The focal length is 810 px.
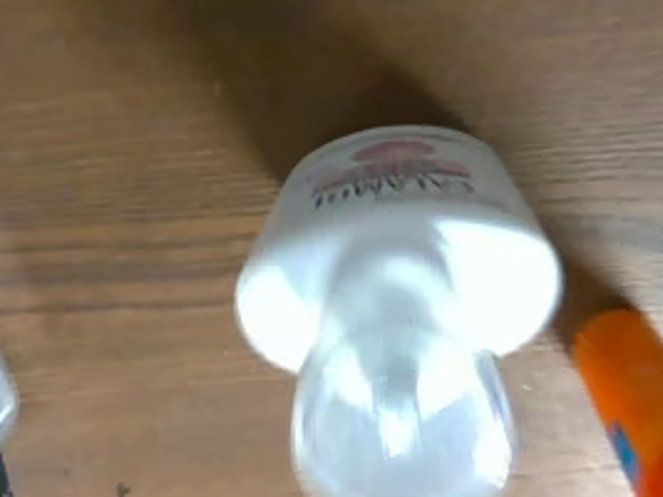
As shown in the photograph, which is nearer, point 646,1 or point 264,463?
point 646,1

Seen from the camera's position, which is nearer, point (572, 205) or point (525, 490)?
point (572, 205)

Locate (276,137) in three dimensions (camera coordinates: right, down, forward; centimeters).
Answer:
(-1.6, -3.3, 24.0)

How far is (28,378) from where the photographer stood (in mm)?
271

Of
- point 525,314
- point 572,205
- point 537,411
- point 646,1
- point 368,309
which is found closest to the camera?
point 368,309

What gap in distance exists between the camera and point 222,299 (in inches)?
10.14

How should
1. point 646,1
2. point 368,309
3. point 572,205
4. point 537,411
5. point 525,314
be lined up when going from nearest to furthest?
point 368,309, point 525,314, point 646,1, point 572,205, point 537,411

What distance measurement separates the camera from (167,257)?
25.4 centimetres

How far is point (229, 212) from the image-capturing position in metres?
0.248

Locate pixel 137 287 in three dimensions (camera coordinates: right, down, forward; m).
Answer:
(-0.060, 0.012, 0.258)

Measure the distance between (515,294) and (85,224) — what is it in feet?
0.493

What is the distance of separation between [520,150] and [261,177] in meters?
0.078

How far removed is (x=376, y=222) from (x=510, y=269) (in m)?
0.026

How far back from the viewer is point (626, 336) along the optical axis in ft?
0.773

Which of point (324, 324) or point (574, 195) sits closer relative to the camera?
point (324, 324)

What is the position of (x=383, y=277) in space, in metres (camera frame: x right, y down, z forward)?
(0.009, 0.005, 0.138)

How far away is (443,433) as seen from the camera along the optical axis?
13.1 cm

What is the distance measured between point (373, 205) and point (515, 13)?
0.102m

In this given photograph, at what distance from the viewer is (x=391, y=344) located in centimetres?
12.9

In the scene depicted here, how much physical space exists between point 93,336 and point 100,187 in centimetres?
5.0

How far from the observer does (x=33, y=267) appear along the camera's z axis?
258 millimetres

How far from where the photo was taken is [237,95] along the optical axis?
23.6 centimetres

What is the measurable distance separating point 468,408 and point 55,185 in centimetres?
16.4
